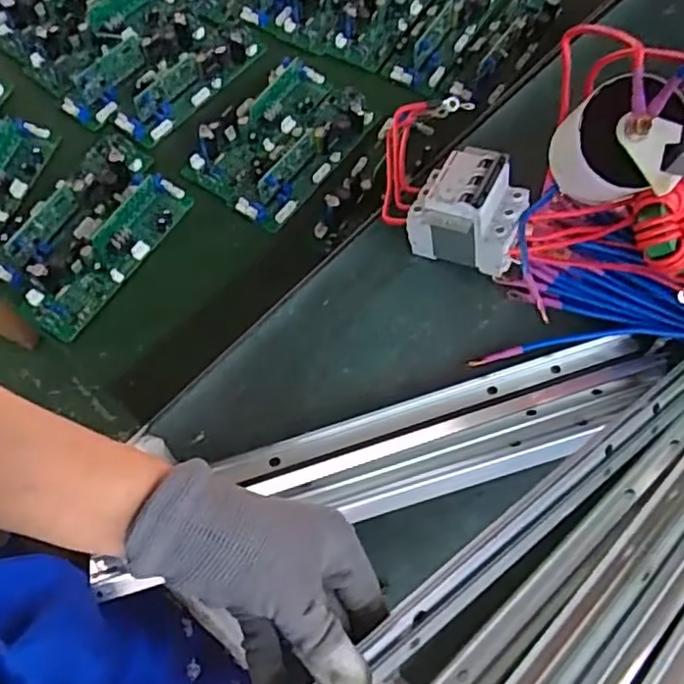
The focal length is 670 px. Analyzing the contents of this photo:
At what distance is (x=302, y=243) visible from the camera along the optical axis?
0.62 metres

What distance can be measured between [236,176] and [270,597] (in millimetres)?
446

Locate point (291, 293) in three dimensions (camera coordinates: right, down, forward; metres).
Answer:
(-0.038, -0.037, 0.517)

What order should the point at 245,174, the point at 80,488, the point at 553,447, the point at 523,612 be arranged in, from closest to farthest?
the point at 80,488 < the point at 523,612 < the point at 553,447 < the point at 245,174

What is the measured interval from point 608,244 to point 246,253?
312 millimetres

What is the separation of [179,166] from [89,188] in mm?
89

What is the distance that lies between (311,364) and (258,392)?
44 mm

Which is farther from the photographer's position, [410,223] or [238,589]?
[410,223]

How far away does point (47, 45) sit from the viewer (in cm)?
71.5

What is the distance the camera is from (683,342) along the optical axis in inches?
19.28

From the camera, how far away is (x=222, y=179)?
2.122 feet

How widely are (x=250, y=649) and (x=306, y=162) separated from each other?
0.45 m

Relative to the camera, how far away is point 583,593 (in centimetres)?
42.3

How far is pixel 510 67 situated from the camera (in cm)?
70.0

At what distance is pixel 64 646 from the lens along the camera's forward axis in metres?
0.37

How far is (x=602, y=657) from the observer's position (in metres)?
0.40

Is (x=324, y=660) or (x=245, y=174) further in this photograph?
(x=245, y=174)

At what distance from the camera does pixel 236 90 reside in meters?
0.70

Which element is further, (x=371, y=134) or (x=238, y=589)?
(x=371, y=134)

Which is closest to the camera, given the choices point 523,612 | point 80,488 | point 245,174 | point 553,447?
point 80,488

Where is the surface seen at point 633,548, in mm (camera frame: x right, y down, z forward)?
(187, 132, 432)

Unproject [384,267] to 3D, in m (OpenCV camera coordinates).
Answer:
(0.034, -0.060, 0.545)

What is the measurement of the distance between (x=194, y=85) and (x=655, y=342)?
19.85 inches
